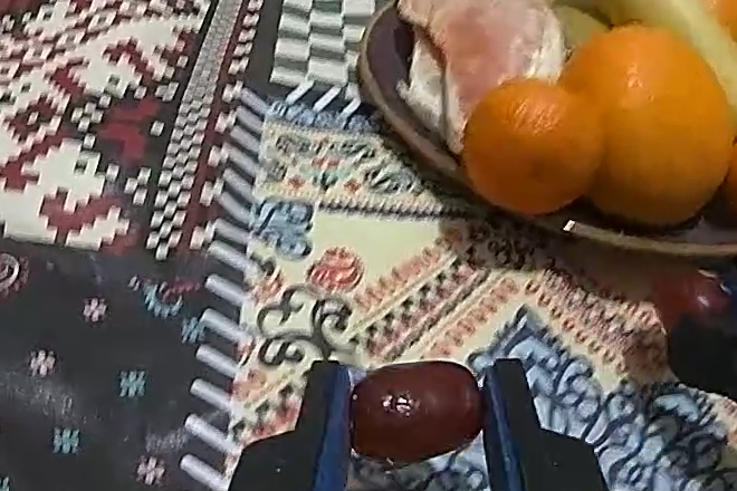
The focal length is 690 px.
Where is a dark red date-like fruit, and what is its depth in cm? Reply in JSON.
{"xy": [410, 413], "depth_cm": 11.8}
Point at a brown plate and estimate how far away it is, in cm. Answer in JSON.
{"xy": [714, 237], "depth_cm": 20.8}
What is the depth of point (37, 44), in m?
0.218
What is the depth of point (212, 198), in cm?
19.2
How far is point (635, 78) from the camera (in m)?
0.191
